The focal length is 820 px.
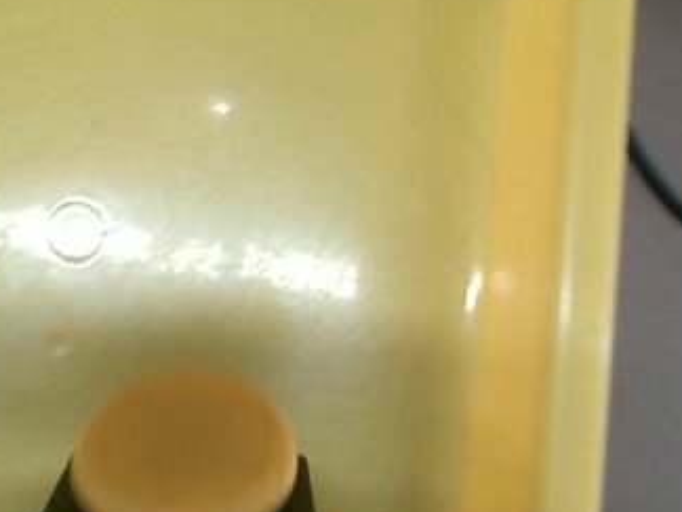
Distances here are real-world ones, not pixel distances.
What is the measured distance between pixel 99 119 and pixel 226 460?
11.1 centimetres

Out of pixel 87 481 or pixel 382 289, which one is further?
pixel 382 289

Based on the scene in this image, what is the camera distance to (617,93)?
8.11 inches

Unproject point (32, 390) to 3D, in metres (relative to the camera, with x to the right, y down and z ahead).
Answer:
(-0.079, 0.035, 0.204)

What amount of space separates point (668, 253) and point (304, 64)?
4.57 inches

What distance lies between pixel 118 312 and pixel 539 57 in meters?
0.130

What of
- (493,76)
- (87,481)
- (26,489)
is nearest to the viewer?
(87,481)

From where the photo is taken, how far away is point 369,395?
22.1cm

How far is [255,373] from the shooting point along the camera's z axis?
0.216 meters

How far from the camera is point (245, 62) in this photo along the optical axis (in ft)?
0.722

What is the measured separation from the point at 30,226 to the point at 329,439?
97 mm

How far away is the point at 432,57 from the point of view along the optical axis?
0.755 feet

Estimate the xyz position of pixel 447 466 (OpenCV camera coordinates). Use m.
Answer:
(0.027, 0.055, 0.224)

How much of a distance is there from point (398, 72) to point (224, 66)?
0.160 feet

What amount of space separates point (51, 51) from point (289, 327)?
0.098m

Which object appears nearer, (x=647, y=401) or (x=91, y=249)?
(x=91, y=249)

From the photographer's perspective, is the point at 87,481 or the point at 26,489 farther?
the point at 26,489

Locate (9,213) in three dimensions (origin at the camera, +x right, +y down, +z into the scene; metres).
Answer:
(-0.087, -0.011, 0.206)

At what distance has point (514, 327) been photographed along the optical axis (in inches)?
8.53

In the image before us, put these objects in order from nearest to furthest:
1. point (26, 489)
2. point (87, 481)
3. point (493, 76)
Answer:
point (87, 481) → point (26, 489) → point (493, 76)

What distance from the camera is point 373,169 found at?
225mm

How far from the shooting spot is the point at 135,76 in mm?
214

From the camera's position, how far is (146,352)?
0.210 metres
